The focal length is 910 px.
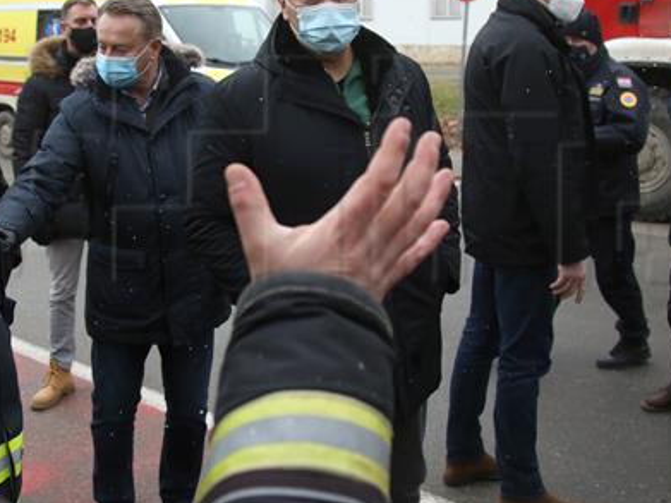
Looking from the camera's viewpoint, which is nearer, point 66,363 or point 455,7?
point 66,363

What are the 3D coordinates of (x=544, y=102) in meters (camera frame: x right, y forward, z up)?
(0.72, 3.19, 0.52)

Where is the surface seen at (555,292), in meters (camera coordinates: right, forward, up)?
(0.79, 3.42, -0.14)

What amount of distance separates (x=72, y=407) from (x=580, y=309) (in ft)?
10.4

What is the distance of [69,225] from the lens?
382 cm

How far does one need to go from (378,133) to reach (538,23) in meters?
1.02

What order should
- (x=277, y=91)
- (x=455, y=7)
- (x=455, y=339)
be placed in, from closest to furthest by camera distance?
(x=277, y=91), (x=455, y=339), (x=455, y=7)

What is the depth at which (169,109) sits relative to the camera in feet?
11.1

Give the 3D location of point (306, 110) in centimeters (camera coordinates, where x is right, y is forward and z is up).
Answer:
(-8, 260, 41)

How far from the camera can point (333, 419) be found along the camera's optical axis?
944mm

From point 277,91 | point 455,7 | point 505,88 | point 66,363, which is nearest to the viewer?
point 277,91

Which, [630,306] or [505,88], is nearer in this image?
[505,88]

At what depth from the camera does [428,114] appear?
2.84m

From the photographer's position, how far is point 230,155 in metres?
2.67

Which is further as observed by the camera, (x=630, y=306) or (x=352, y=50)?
(x=630, y=306)

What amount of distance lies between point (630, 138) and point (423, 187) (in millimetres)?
3902

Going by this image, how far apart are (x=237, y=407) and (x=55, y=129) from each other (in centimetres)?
261

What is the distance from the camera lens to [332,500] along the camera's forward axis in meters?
0.90

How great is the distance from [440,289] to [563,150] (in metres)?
0.87

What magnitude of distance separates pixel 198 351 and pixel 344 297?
2438mm

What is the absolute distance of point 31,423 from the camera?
4299 millimetres

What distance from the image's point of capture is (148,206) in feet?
10.8

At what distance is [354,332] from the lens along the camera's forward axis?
1.00m
